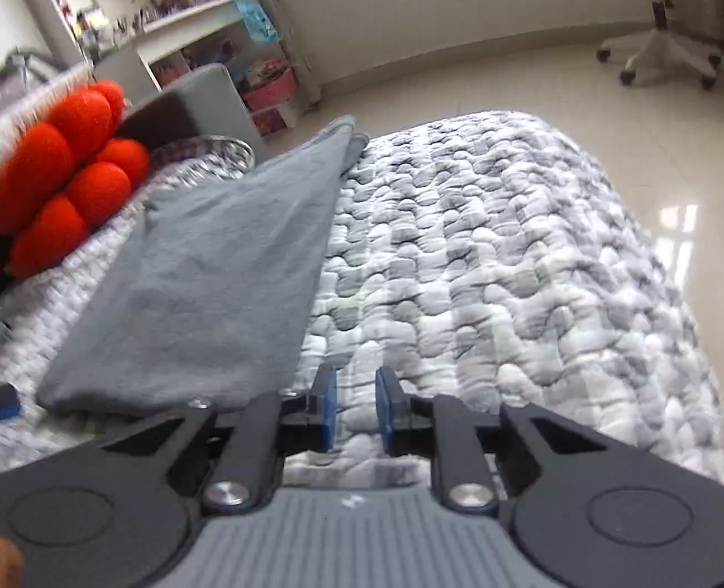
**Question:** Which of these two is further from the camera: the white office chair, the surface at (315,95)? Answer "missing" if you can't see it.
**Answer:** the surface at (315,95)

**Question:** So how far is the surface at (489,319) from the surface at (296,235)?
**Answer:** about 15.0 centimeters

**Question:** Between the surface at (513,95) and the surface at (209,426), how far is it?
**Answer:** about 153.3 centimeters

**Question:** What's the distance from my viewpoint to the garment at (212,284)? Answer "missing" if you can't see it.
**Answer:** about 26.2 centimeters

